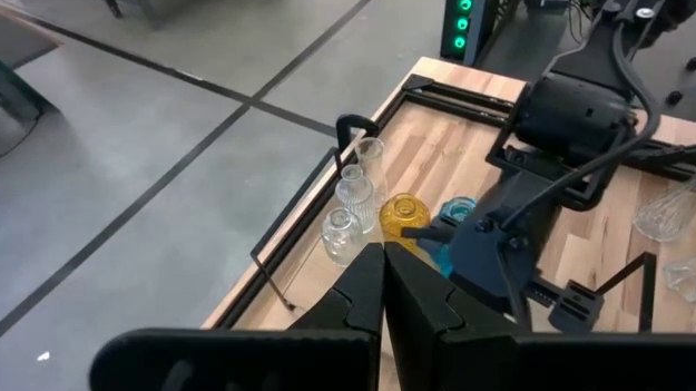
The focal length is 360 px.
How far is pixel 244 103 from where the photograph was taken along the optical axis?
233.1cm

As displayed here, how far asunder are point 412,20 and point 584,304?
9.533 feet

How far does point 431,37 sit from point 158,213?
7.105 feet

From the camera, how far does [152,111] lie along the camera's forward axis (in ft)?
7.719

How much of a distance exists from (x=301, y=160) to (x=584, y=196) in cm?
178.2

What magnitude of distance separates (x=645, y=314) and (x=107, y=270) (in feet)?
6.270

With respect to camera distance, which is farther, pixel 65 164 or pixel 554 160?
pixel 65 164

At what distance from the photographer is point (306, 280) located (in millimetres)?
556

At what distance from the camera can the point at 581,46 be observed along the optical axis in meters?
0.278

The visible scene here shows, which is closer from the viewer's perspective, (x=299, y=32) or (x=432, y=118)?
(x=432, y=118)

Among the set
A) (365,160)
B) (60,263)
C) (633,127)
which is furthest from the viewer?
(60,263)

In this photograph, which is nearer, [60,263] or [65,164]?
[60,263]

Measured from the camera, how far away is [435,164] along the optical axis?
0.735 metres

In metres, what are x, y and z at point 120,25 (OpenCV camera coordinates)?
(-1.987, -1.491, 3.156)

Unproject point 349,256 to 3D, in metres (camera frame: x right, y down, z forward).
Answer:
(0.002, 0.093, 0.548)

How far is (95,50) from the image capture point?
2914 mm

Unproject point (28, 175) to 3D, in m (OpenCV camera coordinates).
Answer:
(-1.829, -0.114, 2.069)

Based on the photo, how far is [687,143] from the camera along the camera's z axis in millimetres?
695

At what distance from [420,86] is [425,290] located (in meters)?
0.853

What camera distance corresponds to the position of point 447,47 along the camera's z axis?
221.5 centimetres

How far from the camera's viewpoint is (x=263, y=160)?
199.1cm

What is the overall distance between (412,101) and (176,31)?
2.895m

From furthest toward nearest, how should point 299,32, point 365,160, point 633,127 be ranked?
point 299,32 → point 365,160 → point 633,127
